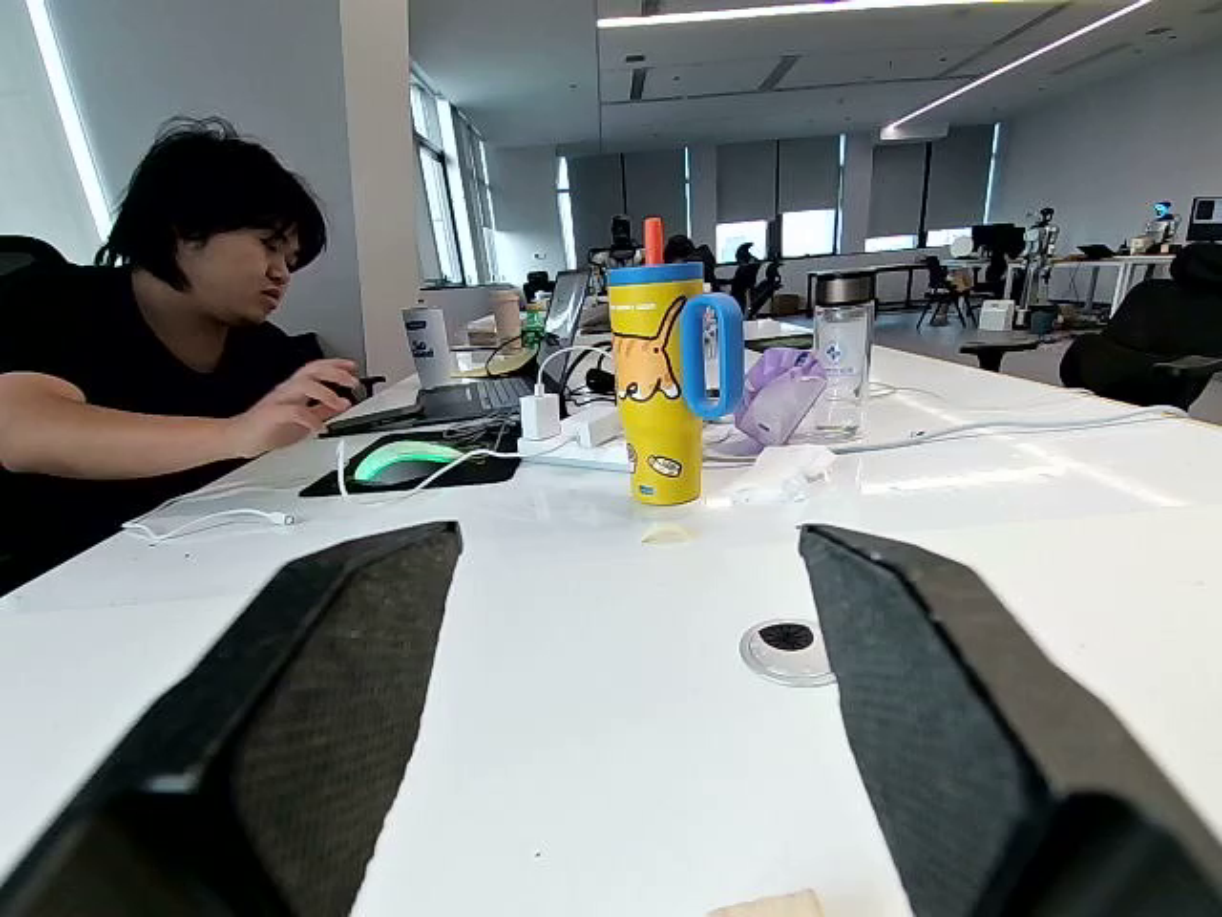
In this picture, how far from the camera is the yellow cup? Give it in m. Just the number. 0.475
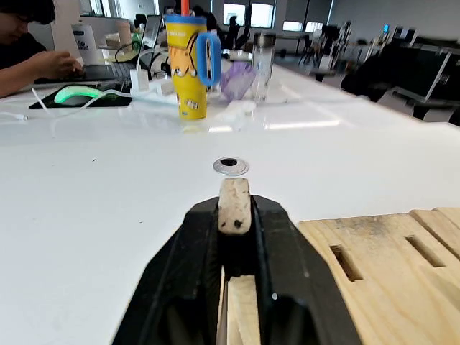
In this picture, how far from the camera is the yellow cup? Give it in m. Just the number. 0.380
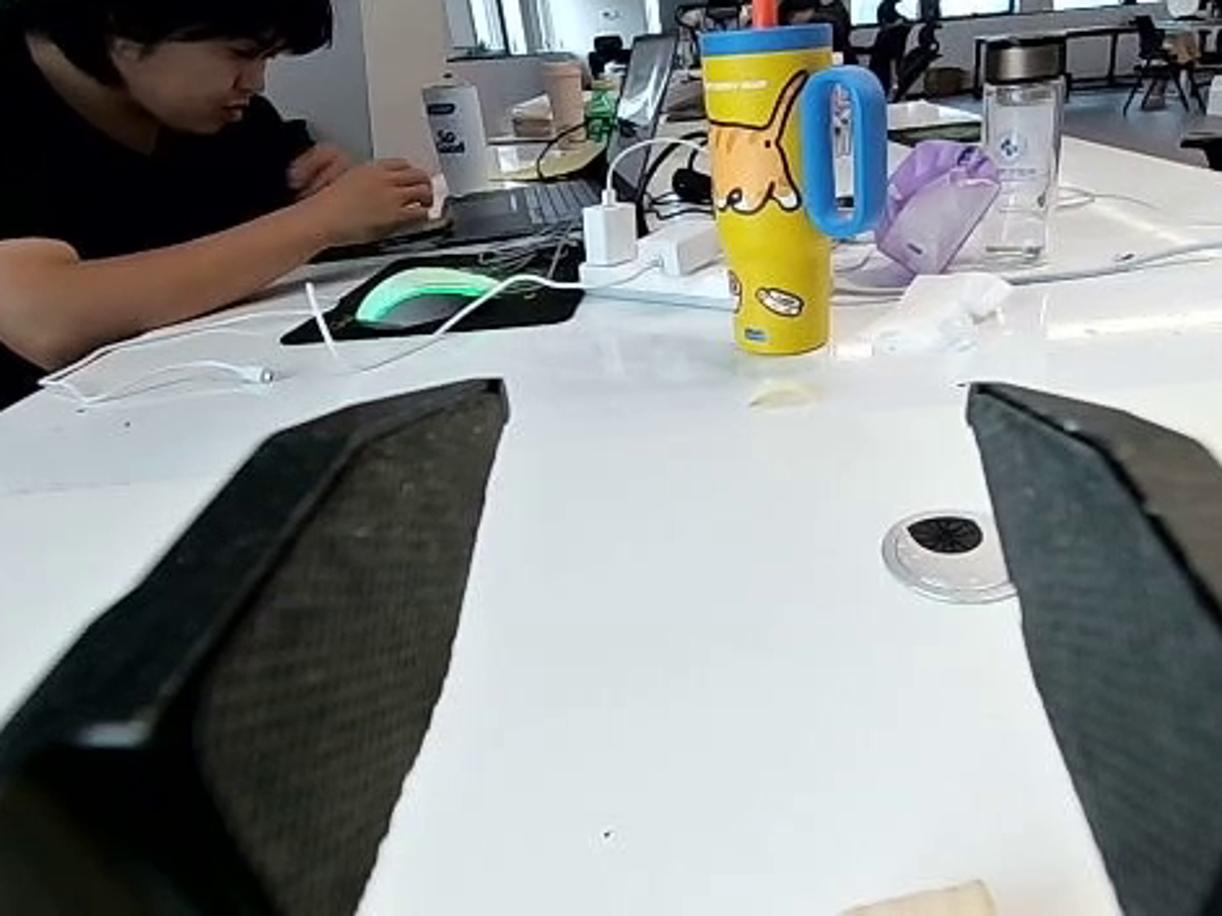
In this picture, how far from the camera is the yellow cup? Give it in m. Just the number. 0.474
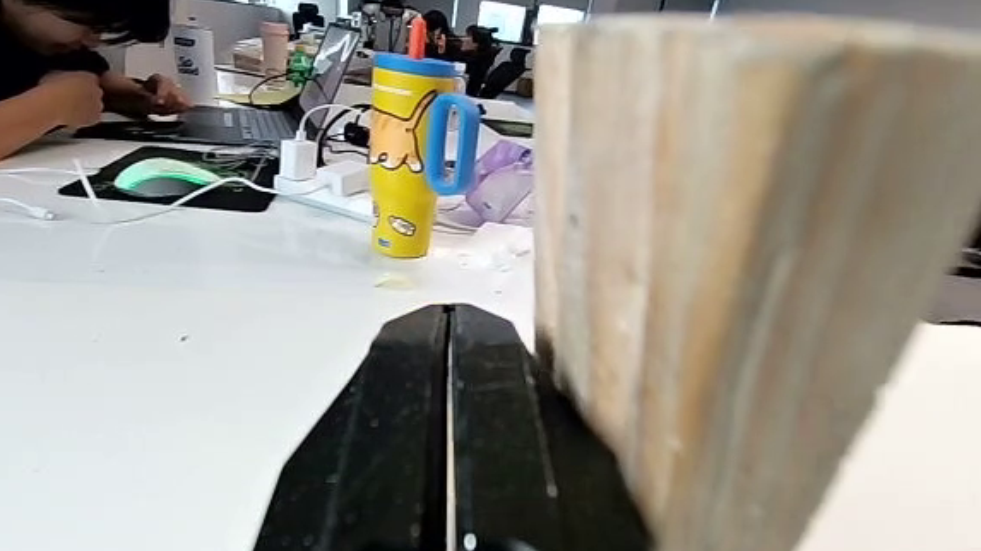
In this picture, how far from the camera is the yellow cup? Give it in m. Just the number. 0.506
